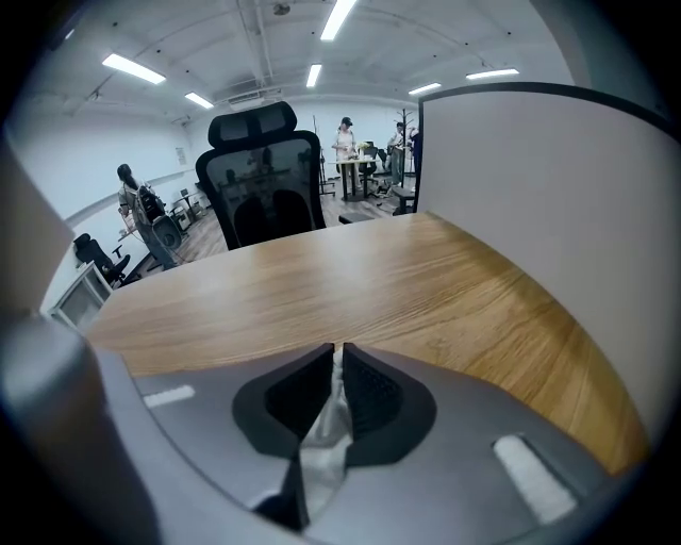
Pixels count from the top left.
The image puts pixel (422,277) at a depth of 172 mm.
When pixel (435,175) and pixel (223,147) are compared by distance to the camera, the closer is pixel (435,175).
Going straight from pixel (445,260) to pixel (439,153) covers 224 mm.
